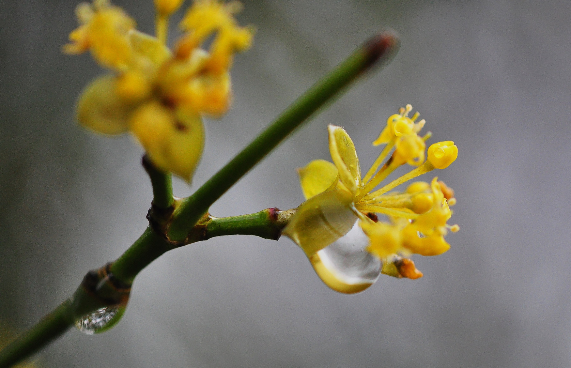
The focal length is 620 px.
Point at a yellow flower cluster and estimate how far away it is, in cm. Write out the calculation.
Location: (364, 203)
Edges: (297, 244), (457, 156)
Span in pixels = sqrt((457 - 297)^2 + (244 - 156)^2) = 183 px
Real span: about 1.6 cm
Depth = focal length * real span / span in pixels = 620 * 1.6 / 183 = 5.4 cm
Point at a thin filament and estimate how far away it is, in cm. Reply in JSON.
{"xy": [404, 178], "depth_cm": 5.8}
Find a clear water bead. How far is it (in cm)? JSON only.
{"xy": [348, 263], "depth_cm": 5.4}
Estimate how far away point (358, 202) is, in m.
0.055
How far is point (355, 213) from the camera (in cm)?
5.4
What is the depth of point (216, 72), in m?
0.042
